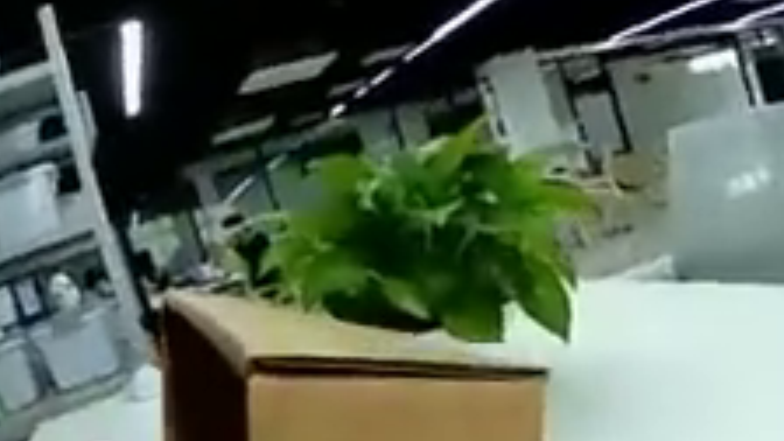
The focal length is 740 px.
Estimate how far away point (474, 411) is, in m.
0.095
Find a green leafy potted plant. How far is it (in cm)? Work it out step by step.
Pixel: (435, 236)
Edge pixels: (312, 203), (563, 250)
Apparent size = √((563 − 312)² + (250 − 203)²) = 255 px
Real size ≈ 25.4 cm
Depth = focal length × real size ÷ apparent size = 740 × 25.4 ÷ 255 = 73.7 cm
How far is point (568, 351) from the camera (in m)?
0.990
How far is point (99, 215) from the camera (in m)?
2.232
